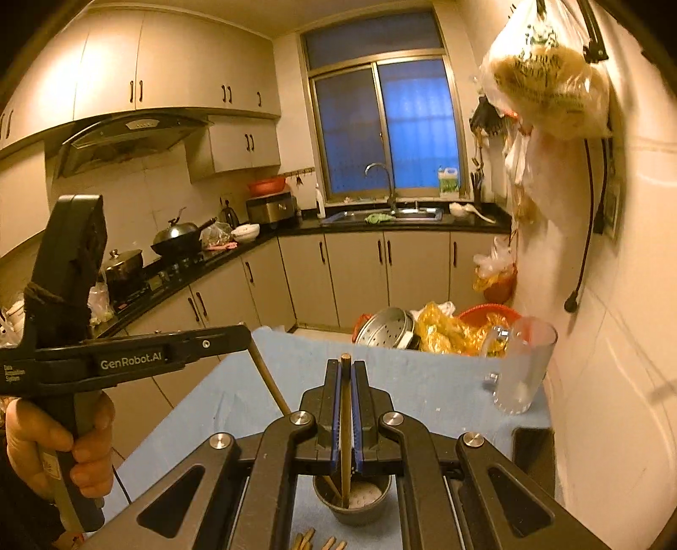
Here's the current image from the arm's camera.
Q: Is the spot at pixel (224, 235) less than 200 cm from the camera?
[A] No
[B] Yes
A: [B] Yes
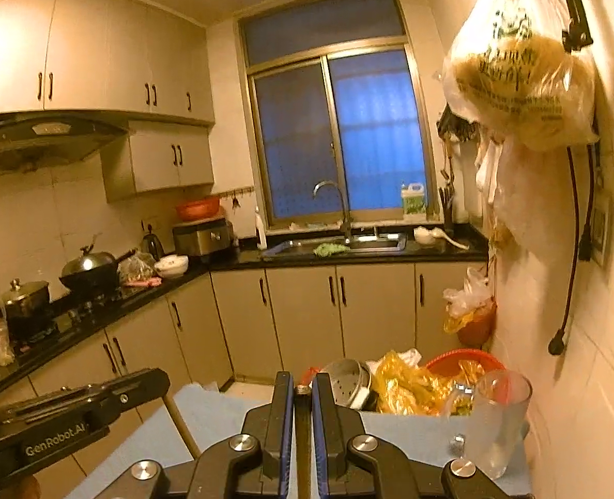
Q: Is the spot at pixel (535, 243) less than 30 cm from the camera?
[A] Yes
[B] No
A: [B] No
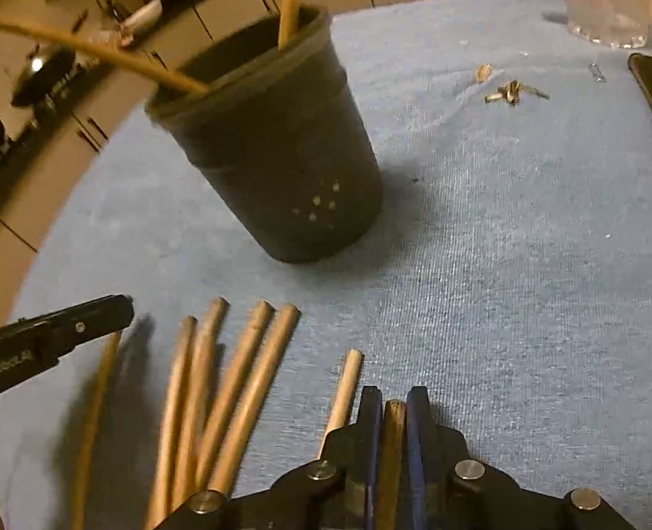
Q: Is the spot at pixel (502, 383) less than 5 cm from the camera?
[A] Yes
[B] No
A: [B] No
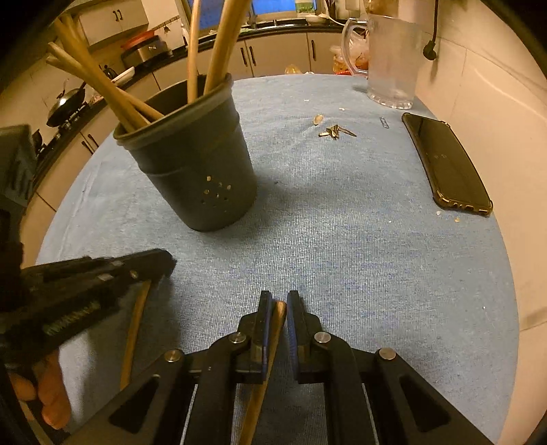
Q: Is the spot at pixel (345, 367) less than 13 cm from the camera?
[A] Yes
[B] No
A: [A] Yes
